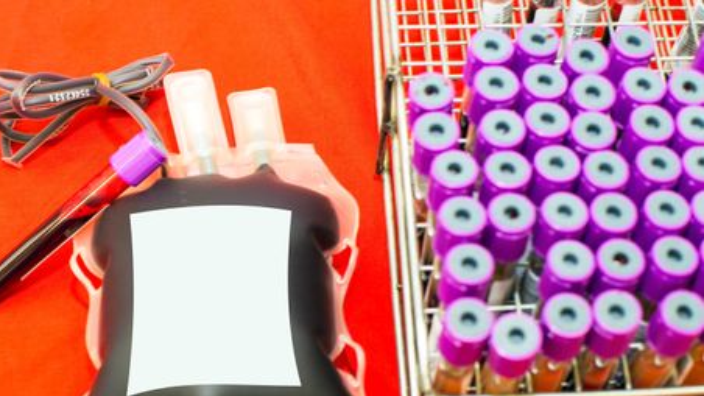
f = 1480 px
The real-world distance between the white label on blood bag seen at x=211, y=298 and the dark blood inside bag seen at x=217, y=320 is approximately one centimetre.
From the image, the width of the white label on blood bag seen at x=211, y=298 is estimated at seven centimetres.
Physically, the purple cap on test tube seen at x=464, y=331 is about two centimetres in length.
The camera depth at the blood collection tube seen at x=72, y=217 is sixty-one centimetres.
